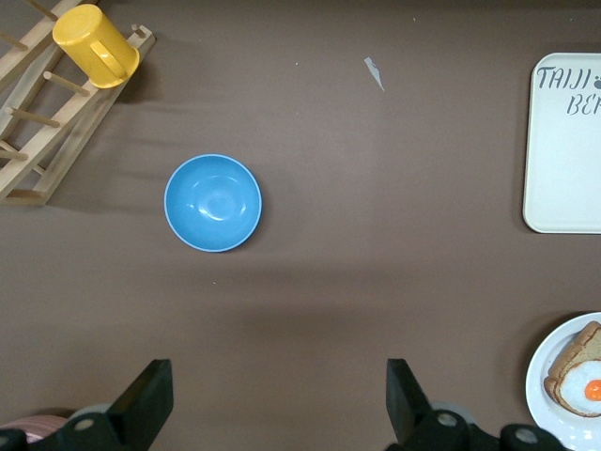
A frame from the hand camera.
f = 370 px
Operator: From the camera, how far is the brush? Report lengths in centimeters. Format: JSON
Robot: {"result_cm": null}
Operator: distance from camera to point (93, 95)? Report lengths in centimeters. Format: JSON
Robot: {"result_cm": 48.8}
